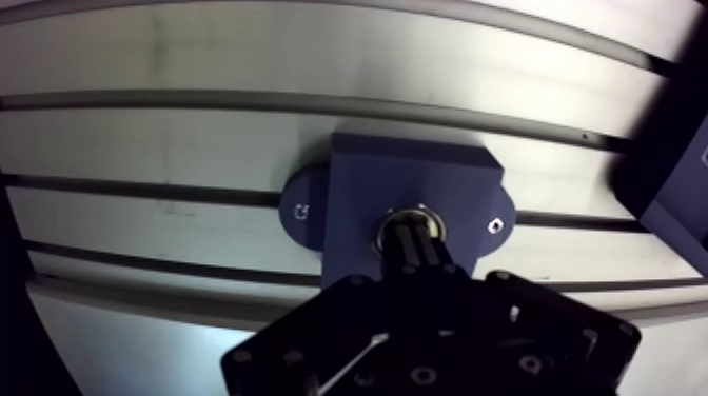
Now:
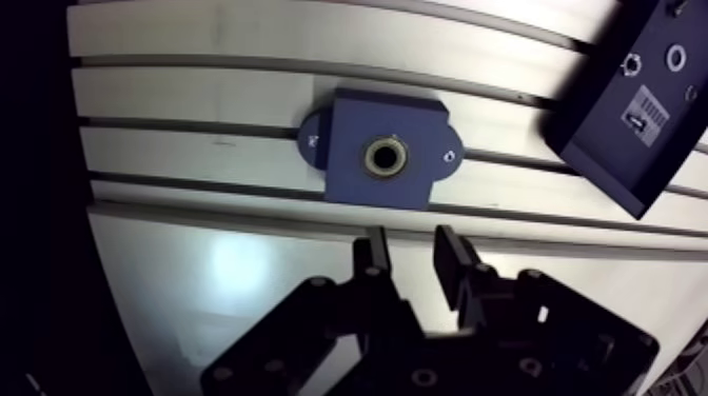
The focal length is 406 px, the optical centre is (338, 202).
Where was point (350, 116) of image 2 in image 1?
[354, 174]
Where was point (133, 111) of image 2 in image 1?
[65, 168]
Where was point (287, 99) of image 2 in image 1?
[262, 151]
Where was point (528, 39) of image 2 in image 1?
[598, 56]
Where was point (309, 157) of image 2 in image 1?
[296, 233]
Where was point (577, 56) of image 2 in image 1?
[656, 79]
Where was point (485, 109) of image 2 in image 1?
[542, 155]
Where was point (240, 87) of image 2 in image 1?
[196, 136]
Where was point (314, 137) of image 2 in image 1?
[303, 206]
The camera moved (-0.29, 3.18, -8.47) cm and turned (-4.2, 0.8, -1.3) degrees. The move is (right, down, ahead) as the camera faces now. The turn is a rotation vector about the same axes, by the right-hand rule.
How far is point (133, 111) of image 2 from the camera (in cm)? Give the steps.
In image 1: (65, 168)
Lens distortion: too large to triangulate
Estimated depth ~ 27.3 cm
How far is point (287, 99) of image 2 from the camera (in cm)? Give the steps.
In image 1: (262, 151)
Lens distortion: small
Corrected for the turn = (262, 151) rotated by (4.2, -0.8, 1.3) degrees = (257, 118)
Parallax in x = 257 - 287 = -30 px
Pixels from centre = 257 - 338 = -81 px
Depth = (focal length * move right - pixels from centre * move ahead) / parallax = (406 * (-0.29) - (-81) * (-8.47)) / (-30) = (-117.74 - 686.07) / (-30) = -803.81 / (-30) = 26.8 cm
